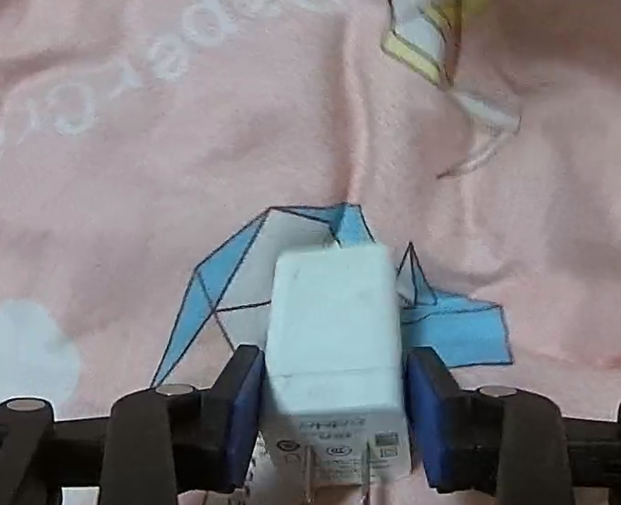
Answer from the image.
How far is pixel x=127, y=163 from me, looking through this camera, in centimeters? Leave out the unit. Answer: 20.2
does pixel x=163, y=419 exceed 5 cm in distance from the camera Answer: Yes
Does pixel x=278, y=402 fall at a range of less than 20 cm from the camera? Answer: Yes
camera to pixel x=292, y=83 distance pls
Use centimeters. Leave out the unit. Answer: 20.3
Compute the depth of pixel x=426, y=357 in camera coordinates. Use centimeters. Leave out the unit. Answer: 13.5
